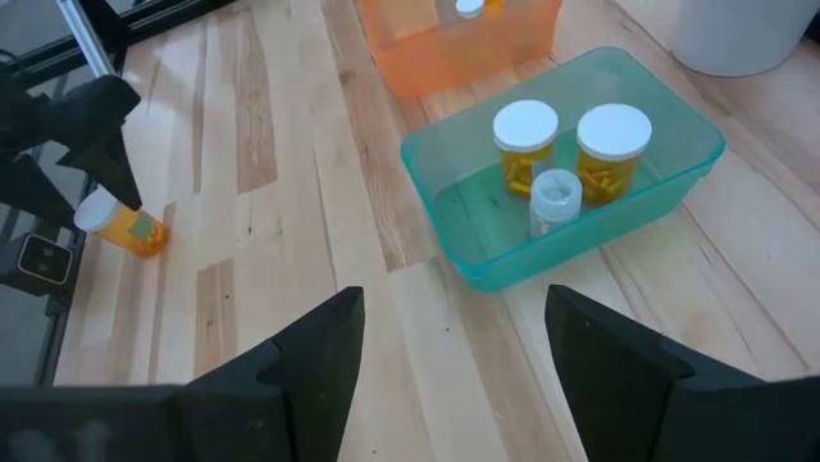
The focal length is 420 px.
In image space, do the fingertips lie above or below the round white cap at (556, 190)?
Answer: below
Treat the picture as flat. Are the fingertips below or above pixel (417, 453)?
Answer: above
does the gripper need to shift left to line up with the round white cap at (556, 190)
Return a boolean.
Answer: false
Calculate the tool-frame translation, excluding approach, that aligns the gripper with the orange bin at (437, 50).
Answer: right 0.011 metres / up 0.081 metres
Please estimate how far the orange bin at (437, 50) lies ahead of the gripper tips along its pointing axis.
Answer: approx. 0.330 metres
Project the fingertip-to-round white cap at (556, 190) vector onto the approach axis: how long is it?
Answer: approx. 0.172 metres
